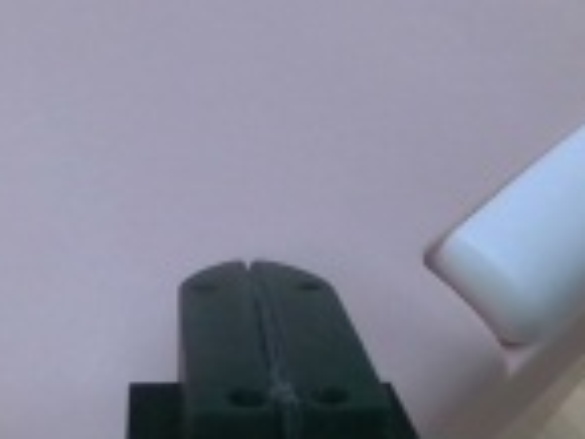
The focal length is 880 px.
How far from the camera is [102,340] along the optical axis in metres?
0.101

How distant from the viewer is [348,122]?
0.411ft

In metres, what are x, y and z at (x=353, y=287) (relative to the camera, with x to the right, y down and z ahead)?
(0.007, 0.008, 0.104)

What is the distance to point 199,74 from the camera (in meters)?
0.137

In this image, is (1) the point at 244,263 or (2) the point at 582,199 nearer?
(1) the point at 244,263

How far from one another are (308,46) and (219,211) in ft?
0.120

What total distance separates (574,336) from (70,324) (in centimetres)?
6.7

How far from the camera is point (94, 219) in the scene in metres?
0.116

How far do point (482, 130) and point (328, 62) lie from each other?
1.04 inches

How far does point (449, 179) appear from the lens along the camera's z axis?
0.116 m

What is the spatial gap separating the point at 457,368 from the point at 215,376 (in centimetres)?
3.4

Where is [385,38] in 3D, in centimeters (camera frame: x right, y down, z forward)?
(1.3, -2.7, 13.8)

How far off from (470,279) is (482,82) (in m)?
0.029

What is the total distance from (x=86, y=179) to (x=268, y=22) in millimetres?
42

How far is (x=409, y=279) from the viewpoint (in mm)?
106

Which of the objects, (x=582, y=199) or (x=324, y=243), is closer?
(x=324, y=243)

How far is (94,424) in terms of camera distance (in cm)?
9.3

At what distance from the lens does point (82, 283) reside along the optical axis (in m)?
0.108

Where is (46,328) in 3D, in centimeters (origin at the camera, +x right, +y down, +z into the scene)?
(-3.0, 1.3, 10.2)

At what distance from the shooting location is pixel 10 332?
0.335 feet
